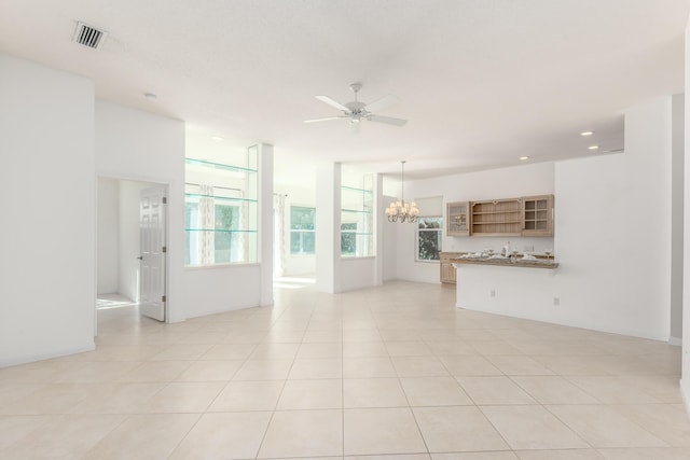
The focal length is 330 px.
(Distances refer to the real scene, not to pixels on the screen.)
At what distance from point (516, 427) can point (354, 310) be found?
12.8 feet

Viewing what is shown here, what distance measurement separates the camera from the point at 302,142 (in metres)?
6.32

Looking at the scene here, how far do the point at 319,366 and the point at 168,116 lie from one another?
4316mm

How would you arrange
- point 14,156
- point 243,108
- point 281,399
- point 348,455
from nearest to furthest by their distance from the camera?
point 348,455 → point 281,399 → point 14,156 → point 243,108

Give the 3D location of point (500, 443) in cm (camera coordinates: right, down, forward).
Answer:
(103, 142, 217)

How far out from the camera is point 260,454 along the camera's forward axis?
80.8 inches

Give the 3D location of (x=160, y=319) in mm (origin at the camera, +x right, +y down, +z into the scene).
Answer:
(-3000, 1452, 5297)

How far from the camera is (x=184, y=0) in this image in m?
2.52

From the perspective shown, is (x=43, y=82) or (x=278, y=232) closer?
(x=43, y=82)

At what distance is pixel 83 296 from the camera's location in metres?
3.85

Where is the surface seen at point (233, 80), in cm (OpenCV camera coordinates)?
(-129, -173, 377)

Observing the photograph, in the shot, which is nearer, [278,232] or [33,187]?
[33,187]

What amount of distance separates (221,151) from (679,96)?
24.5ft

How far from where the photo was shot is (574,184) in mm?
5105

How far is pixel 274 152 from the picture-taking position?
7070mm

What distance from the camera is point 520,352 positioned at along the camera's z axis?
3.90 meters

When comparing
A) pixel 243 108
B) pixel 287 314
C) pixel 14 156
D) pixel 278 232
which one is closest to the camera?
pixel 14 156

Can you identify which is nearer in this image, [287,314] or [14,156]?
[14,156]

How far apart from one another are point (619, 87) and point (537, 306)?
337cm

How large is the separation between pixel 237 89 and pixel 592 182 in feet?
17.2

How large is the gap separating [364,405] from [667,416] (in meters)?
2.32

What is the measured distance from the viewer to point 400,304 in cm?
671

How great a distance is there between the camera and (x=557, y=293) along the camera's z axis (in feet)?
17.3
